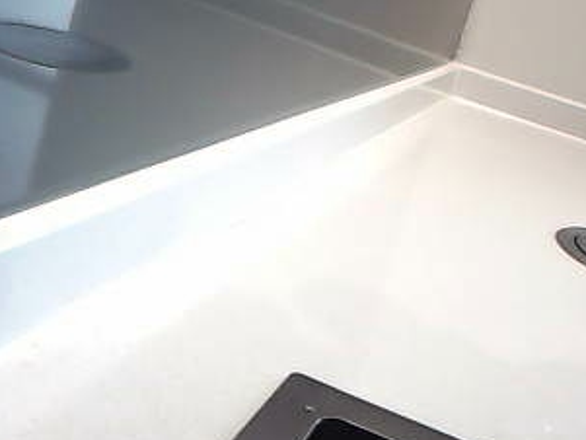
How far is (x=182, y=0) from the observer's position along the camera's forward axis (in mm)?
489

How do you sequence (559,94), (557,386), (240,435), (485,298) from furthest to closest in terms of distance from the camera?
(559,94) → (485,298) → (557,386) → (240,435)

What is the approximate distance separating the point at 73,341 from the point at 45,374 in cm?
3.1

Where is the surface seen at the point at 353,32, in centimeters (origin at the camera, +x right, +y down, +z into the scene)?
(5.5, -17.2, 79.8)

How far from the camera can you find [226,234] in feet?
1.945

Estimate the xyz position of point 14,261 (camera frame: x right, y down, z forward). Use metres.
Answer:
(-0.116, 0.017, 0.385)

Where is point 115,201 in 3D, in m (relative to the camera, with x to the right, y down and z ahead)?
(-0.089, -0.010, 0.457)

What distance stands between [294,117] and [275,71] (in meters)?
0.082

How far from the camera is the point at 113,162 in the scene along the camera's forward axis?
0.483 metres

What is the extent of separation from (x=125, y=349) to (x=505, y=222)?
461 millimetres

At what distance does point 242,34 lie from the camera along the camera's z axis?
57.9 cm

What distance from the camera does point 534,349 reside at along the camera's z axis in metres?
0.542

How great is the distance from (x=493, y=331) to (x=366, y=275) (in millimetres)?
91

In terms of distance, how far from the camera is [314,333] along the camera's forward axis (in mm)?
486

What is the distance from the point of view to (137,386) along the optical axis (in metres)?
0.395

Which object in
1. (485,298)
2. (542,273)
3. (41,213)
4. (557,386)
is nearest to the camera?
(41,213)

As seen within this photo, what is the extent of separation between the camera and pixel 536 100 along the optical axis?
1308mm

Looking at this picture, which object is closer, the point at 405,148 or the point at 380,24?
the point at 380,24

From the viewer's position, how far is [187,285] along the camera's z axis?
0.505m

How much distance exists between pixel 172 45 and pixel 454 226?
33.3cm

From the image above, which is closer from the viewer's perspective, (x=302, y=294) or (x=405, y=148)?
(x=302, y=294)

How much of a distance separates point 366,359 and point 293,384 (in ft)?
0.218
